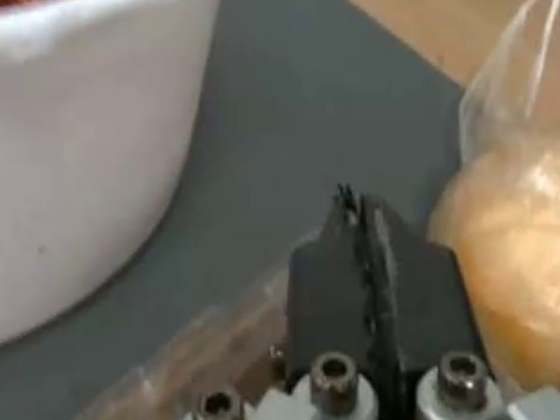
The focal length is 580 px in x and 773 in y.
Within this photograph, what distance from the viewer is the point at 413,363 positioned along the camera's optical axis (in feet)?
0.323

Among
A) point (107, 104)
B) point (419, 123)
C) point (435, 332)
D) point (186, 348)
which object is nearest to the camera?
point (435, 332)

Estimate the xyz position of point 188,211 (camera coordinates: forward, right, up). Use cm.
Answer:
(22.6, -3.5, 0.0)

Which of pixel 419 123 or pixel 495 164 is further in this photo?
pixel 419 123

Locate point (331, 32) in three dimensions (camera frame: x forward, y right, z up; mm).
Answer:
(332, 29, 76)

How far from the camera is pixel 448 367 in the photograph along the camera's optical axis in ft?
0.305

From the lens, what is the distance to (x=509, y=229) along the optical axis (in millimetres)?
182

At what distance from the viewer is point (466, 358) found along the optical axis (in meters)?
0.095

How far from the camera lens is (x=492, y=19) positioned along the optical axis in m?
0.388

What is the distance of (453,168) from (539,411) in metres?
0.206

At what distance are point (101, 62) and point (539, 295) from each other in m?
0.136

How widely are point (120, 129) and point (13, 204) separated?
31 mm

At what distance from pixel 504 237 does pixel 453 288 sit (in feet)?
0.253

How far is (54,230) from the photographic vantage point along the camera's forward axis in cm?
16.5

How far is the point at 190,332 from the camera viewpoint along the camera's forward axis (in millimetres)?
192

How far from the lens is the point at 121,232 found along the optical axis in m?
0.191

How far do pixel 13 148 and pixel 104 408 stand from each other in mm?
63

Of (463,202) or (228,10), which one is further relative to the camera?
(228,10)

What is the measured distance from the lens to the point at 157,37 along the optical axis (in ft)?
0.514

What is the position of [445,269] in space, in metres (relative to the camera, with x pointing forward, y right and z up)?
(0.119, 0.034, -0.009)

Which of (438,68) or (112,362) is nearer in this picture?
(112,362)

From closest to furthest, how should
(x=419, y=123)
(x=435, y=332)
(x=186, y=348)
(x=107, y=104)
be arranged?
(x=435, y=332)
(x=107, y=104)
(x=186, y=348)
(x=419, y=123)

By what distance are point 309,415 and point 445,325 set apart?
3.6cm
